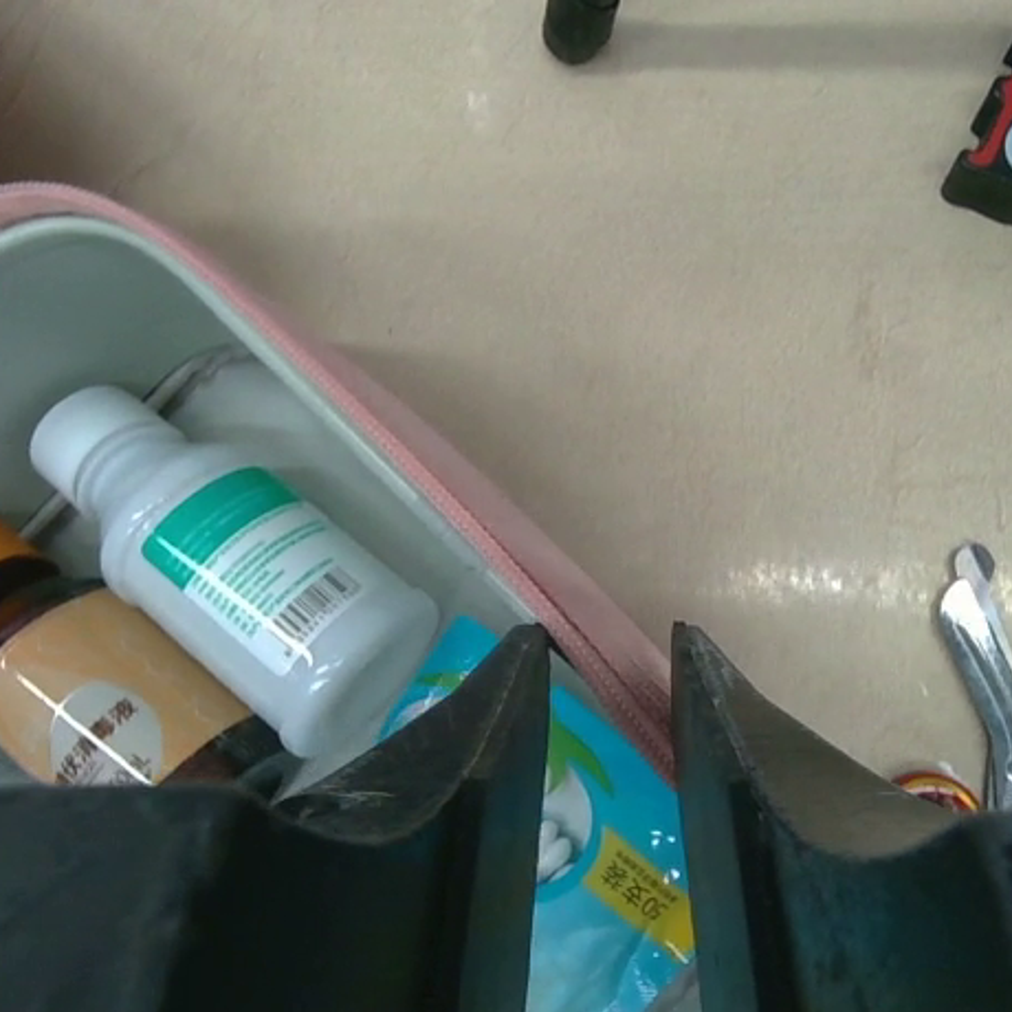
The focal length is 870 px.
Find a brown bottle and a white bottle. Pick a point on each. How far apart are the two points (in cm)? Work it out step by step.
Brown bottle: pixel (69, 680), depth ~ 18.4 cm
White bottle: pixel (271, 595), depth ~ 18.2 cm
Difference in the image plane ~ 4.9 cm
Depth difference = 18.4 - 18.2 = 0.2 cm
Total distance = sqrt(difference in the image plane**2 + depth difference**2) = sqrt(4.9**2 + 0.2**2) = 4.9 cm
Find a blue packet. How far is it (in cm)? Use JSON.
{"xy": [612, 925], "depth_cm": 19.7}
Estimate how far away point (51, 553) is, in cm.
21.9
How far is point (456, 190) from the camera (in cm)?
24.6
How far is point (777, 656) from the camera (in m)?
0.223
